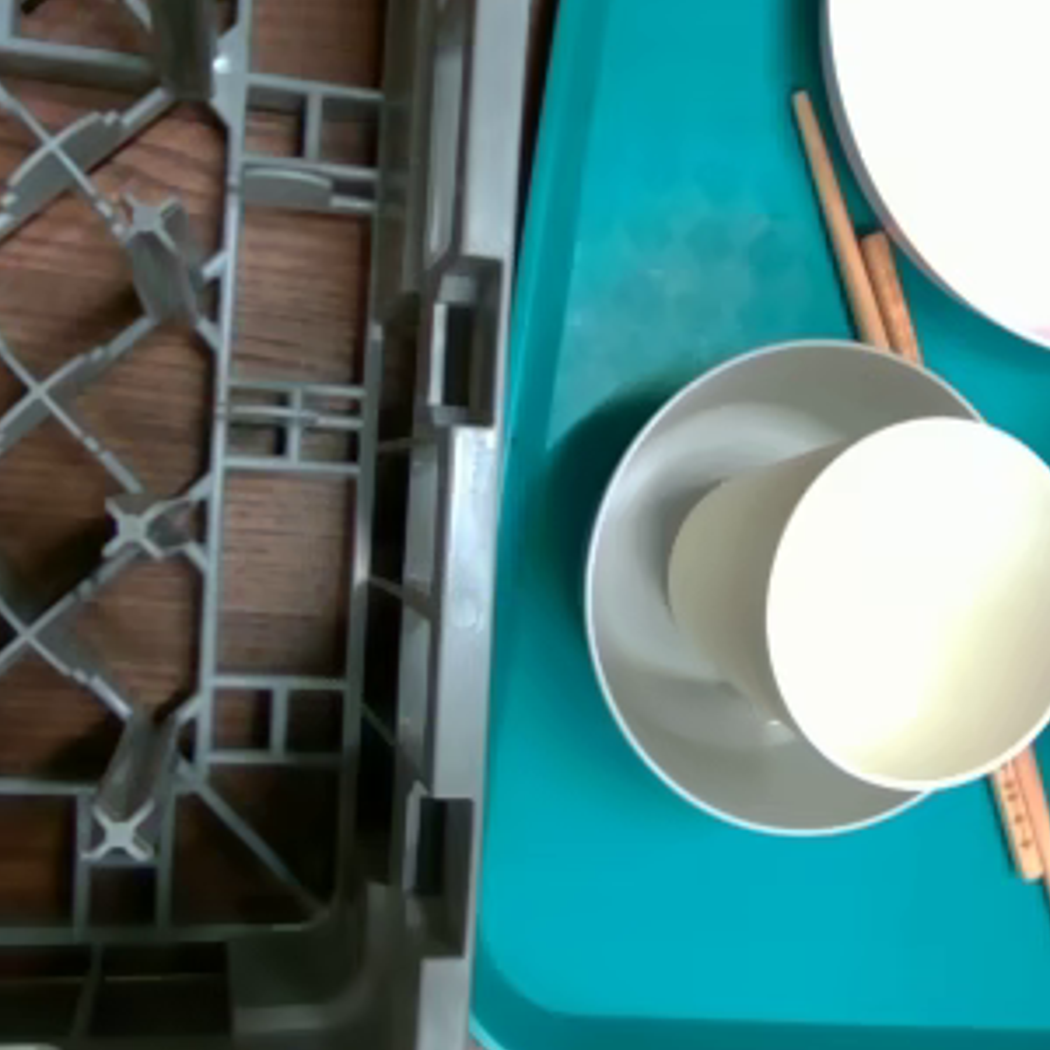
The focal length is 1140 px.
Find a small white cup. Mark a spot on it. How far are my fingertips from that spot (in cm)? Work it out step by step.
Where the fingertips would meet: at (516, 969), depth ≈ 9.5 cm
Small white cup: at (880, 575), depth ≈ 23.3 cm
Ahead = object depth - fingertip depth = 23.3 - 9.5 = 13.8 cm
Right of the fingertips ≈ 7.3 cm
Down from the fingertips ≈ -3.2 cm
Straight-line distance = sqrt(ahead^2 + right^2 + down^2) = sqrt(13.8^2 + 7.3^2 + (-3.2)^2) = 15.9 cm
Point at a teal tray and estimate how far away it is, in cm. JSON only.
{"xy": [715, 953], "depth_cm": 32.5}
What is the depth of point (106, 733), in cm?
27.7
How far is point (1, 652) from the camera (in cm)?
25.8
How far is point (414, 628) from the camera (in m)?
0.216
